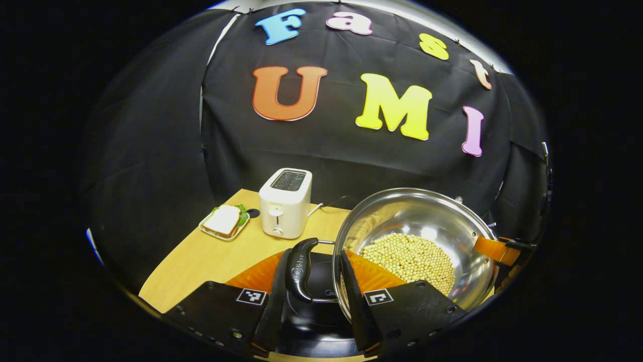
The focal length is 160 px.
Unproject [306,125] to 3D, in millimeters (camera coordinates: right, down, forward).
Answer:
(-58, -273, 624)

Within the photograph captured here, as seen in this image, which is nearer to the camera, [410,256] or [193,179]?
[410,256]

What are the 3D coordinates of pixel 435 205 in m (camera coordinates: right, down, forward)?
(0.193, 0.043, 0.218)

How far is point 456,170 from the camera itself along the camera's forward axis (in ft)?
1.914

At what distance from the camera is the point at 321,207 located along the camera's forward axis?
2.036 feet

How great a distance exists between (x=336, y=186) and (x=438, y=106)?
0.662 metres

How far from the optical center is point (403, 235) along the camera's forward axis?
218mm

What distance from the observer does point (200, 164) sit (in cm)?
62.2

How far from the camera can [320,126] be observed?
0.625m

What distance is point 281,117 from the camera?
0.608 metres

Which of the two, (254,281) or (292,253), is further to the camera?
(292,253)

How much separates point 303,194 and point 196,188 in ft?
1.994

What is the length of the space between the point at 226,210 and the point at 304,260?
1.431ft

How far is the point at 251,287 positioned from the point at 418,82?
85.6 centimetres

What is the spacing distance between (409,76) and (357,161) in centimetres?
52.7

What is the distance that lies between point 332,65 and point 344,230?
697 millimetres

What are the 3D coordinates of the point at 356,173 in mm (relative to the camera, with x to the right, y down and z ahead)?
(155, -51, 686)

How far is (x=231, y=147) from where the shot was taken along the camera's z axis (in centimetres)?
65.9

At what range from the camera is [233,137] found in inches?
24.86

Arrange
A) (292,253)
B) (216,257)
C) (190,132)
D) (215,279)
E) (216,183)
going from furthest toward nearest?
(216,183) → (190,132) → (216,257) → (215,279) → (292,253)

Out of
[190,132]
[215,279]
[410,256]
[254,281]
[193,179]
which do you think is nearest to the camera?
[254,281]

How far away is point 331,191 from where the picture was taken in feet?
2.401
